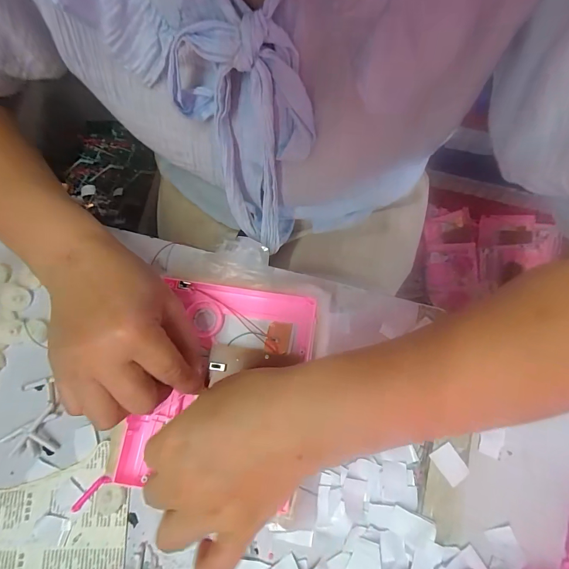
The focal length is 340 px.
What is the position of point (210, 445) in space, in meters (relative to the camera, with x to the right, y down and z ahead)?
(-0.040, 0.085, 0.175)

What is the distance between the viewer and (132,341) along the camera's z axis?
0.194 metres

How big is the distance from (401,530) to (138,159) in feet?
2.437

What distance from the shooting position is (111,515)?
0.272m

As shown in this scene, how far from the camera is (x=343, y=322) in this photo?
0.317 m

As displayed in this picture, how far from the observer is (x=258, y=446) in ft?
0.564

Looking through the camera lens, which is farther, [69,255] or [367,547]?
[367,547]

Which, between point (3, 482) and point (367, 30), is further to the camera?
point (3, 482)

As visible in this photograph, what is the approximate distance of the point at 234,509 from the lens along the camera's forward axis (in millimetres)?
177

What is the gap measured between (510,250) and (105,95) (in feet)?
3.178

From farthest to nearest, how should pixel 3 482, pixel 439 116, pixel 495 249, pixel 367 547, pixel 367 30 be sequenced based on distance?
pixel 495 249, pixel 3 482, pixel 367 547, pixel 439 116, pixel 367 30

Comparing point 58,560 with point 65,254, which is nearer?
point 65,254

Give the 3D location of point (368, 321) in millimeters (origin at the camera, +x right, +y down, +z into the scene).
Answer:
(78, 36, 318)

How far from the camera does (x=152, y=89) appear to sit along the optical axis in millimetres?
238

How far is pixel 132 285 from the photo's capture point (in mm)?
214

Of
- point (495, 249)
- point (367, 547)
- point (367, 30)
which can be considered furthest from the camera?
point (495, 249)

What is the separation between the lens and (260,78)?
202mm

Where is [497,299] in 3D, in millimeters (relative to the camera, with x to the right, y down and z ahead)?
(120, 9, 192)

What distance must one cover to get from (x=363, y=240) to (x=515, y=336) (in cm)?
24.0

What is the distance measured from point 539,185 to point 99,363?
0.261 m

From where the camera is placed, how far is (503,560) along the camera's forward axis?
0.247 m

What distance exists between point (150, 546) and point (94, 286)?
221 millimetres

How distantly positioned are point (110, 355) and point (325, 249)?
26.2 cm
